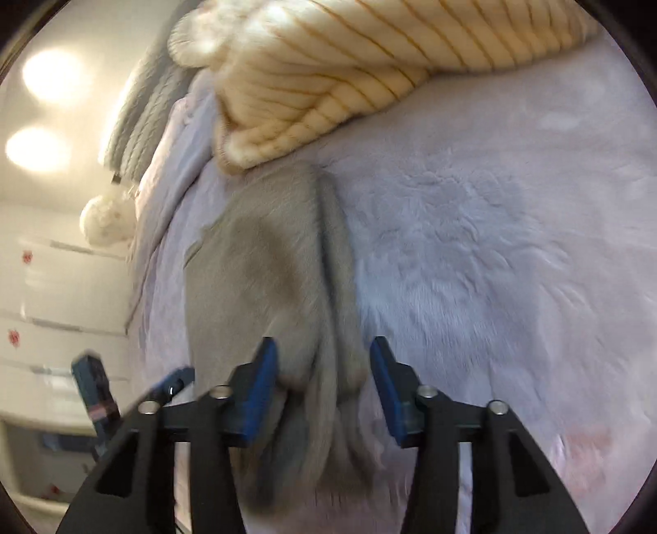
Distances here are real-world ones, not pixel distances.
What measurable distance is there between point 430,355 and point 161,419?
121 mm

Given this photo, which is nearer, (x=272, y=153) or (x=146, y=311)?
(x=272, y=153)

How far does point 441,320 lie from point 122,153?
2.132 metres

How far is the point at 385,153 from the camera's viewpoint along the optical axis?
15.5 centimetres

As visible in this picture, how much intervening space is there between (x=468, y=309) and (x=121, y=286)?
8.158 feet

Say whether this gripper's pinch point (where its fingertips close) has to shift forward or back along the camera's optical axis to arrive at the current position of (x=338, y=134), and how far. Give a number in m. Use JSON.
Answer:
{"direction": "forward", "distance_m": 0.063}

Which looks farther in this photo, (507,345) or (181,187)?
(181,187)

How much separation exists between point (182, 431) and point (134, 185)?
2.223 meters

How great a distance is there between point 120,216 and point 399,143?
8.116ft

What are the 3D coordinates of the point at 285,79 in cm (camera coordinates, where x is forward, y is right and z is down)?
(19.1, -3.8, -19.9)

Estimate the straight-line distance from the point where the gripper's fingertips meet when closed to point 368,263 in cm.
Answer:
5.8

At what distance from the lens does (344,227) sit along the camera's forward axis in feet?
0.551

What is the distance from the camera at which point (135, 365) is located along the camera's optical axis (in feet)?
2.425

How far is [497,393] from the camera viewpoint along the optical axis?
0.089 metres

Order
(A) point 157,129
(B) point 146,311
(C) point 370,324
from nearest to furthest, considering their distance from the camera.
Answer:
(C) point 370,324
(B) point 146,311
(A) point 157,129

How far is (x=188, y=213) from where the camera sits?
1.566 ft

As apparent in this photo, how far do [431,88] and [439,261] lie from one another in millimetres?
134

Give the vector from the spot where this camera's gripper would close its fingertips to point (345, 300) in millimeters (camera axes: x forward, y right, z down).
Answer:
(21, 11, -25)

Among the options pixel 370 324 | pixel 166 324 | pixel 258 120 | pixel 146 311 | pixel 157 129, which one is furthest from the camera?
pixel 157 129

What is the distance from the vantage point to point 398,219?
142mm

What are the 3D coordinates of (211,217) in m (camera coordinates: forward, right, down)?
(0.355, -0.172, -0.098)

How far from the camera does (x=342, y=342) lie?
0.142 metres

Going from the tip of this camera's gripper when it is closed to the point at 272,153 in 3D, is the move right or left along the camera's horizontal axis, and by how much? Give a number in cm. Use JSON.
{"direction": "left", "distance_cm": 5.7}

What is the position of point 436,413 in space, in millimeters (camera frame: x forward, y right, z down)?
(63, 34, 39)

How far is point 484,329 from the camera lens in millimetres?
100

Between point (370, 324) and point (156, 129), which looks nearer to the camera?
point (370, 324)

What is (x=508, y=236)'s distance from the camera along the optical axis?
0.314 ft
